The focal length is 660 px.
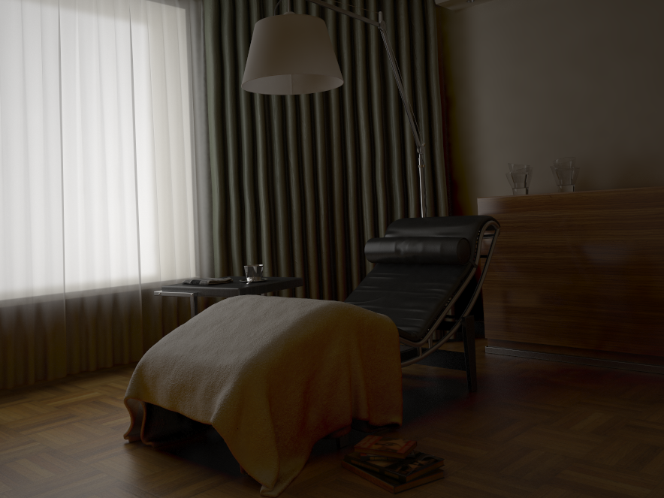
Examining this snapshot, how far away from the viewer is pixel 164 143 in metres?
4.03

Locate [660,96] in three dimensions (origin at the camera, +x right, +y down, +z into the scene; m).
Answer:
(1.77, -0.82, 3.57)

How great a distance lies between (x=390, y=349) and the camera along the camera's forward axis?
264cm

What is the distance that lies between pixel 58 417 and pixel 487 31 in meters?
3.32

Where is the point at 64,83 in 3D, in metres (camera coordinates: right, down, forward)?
(-1.48, -0.91, 3.56)

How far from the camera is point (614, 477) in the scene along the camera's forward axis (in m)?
2.10

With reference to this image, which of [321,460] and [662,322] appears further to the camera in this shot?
[662,322]

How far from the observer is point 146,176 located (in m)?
3.96

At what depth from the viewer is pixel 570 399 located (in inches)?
115

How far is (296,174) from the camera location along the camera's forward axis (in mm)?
4213

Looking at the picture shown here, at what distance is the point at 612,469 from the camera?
7.09 ft

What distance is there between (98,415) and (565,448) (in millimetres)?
1930

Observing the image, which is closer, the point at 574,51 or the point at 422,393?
the point at 422,393

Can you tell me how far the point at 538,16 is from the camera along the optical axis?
13.1 ft

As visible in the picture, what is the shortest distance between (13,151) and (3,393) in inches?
49.0

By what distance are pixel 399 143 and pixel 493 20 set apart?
992 mm

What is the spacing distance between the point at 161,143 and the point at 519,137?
7.30ft

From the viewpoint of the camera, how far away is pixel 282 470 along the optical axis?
2.20 metres

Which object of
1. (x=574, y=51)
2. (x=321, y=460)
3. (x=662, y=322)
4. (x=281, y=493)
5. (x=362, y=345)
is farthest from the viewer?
(x=574, y=51)

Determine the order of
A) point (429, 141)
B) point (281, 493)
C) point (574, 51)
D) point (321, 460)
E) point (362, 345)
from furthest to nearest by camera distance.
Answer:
point (429, 141), point (574, 51), point (362, 345), point (321, 460), point (281, 493)

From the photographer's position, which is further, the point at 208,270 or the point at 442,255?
the point at 208,270

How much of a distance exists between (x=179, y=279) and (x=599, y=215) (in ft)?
8.05

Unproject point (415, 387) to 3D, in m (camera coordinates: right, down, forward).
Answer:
(0.39, 0.65, 3.22)
